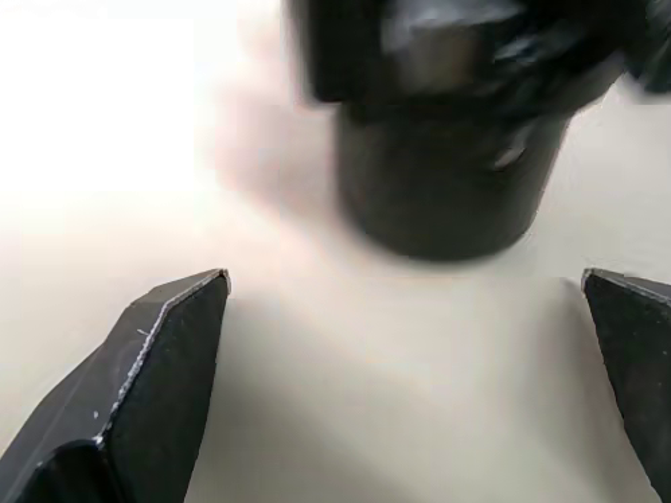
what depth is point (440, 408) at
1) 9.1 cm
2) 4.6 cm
1) 9.1 cm
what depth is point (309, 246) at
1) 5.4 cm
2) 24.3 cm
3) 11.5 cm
3) 11.5 cm
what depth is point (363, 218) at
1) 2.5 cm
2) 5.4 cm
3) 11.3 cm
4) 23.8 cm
3) 11.3 cm
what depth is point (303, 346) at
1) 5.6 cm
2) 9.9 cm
2) 9.9 cm
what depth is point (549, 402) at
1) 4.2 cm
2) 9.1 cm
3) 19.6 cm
2) 9.1 cm
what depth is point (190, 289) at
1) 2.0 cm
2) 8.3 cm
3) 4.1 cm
2) 8.3 cm
